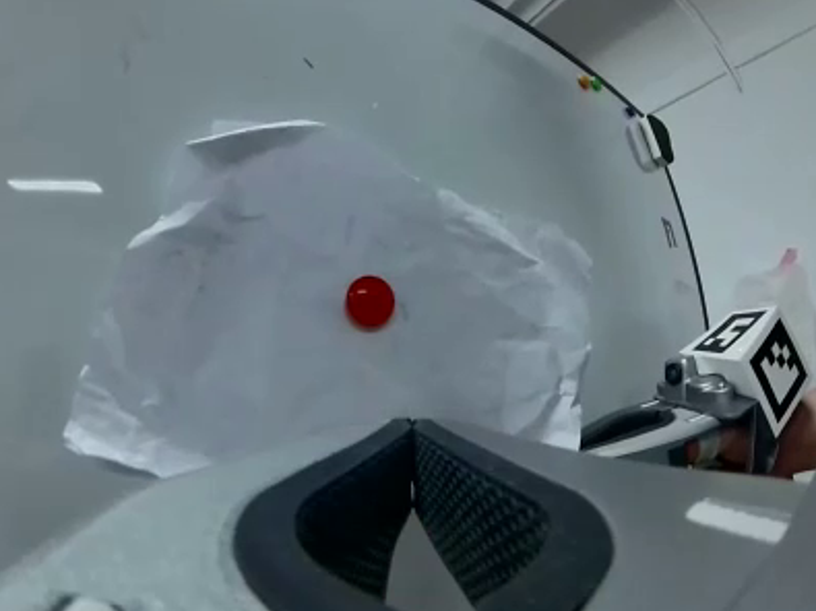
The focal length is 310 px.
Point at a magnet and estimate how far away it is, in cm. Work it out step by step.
Pixel: (368, 298)
Edge pixels: (370, 275), (370, 329)
Size in pixels = 329 - 275 = 54 px
True size ≈ 3.1 cm
Distance from the camera = focal length * true size / size in pixels = 310 * 3.1 / 54 = 17.8 cm
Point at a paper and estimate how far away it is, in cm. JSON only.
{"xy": [267, 325], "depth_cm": 15.1}
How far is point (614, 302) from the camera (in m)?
0.32
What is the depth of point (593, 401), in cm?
25.6
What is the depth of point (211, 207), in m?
0.15
